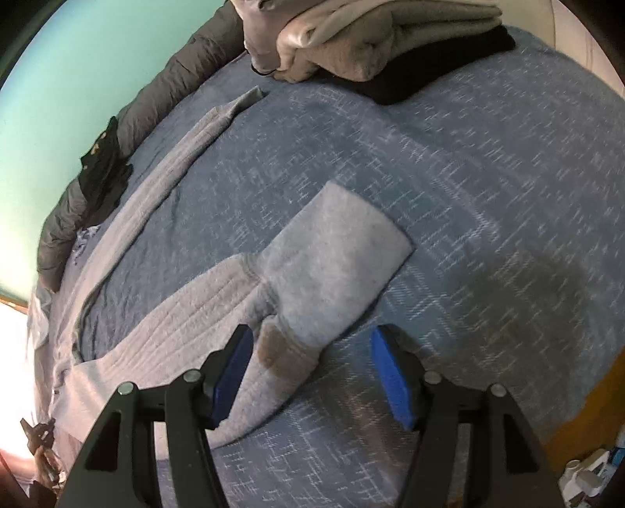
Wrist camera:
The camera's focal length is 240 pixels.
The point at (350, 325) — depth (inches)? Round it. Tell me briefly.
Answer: The point at (350, 325) appears at a camera distance of 5in.
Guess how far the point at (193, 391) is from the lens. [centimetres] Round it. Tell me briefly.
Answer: The z-distance from the camera to the point at (193, 391) is 7cm.
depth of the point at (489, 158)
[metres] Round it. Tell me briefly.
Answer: The estimated depth of the point at (489, 158) from the camera is 0.11m.
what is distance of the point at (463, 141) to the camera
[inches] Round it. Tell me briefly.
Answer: From where the picture was taken, the point at (463, 141) is about 5in away.
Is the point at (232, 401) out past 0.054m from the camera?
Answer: Yes
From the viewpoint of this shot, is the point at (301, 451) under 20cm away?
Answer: Yes
